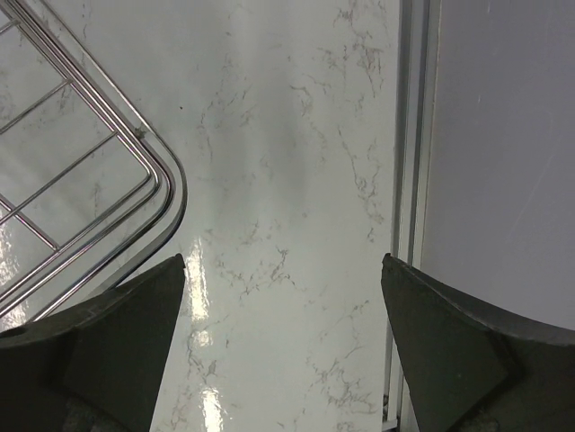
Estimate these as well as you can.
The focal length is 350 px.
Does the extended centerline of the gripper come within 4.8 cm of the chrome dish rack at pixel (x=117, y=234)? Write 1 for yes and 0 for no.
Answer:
0
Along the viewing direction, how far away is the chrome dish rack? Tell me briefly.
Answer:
Roughly 21.2 cm from the viewpoint.
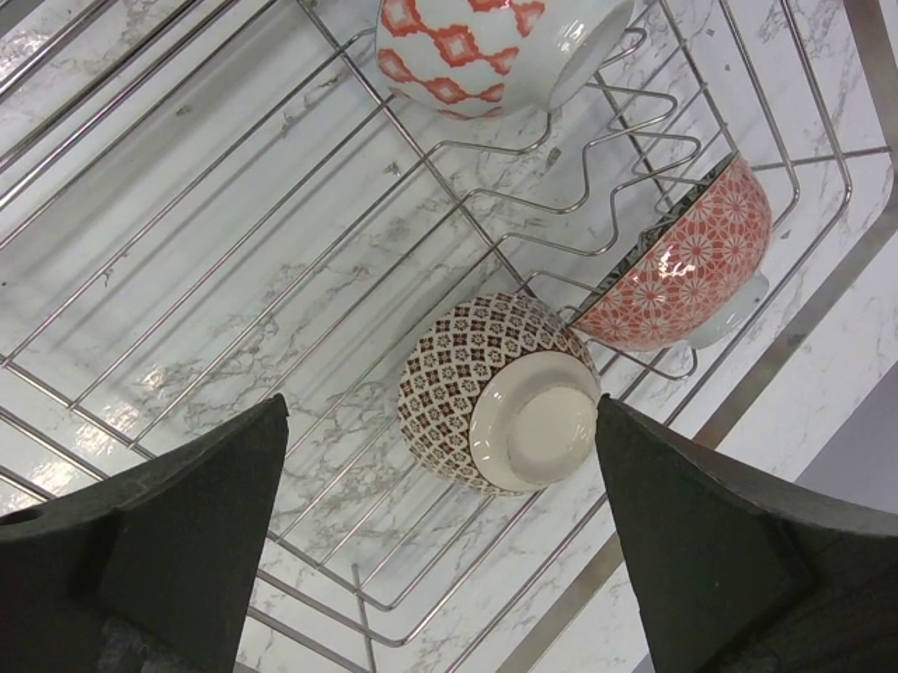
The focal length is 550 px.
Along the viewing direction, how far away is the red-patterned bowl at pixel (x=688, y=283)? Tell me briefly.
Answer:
Roughly 23.2 cm from the viewpoint.
